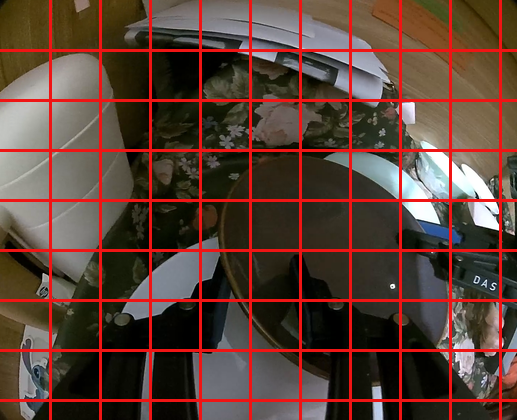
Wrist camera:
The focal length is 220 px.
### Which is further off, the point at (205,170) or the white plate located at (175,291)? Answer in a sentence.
The point at (205,170) is more distant.

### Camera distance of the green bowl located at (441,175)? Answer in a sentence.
The green bowl located at (441,175) sits about 24.8 cm away.

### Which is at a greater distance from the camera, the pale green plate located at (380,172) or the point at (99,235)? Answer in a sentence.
The pale green plate located at (380,172) is farther.

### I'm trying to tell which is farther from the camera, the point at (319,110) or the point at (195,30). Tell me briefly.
the point at (319,110)

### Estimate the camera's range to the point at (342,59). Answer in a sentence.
That's 11.8 cm.

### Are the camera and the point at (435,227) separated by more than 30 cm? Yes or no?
no

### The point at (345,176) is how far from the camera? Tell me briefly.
Roughly 21.5 cm.

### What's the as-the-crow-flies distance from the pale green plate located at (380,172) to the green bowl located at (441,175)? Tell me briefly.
Just about 11.9 cm.

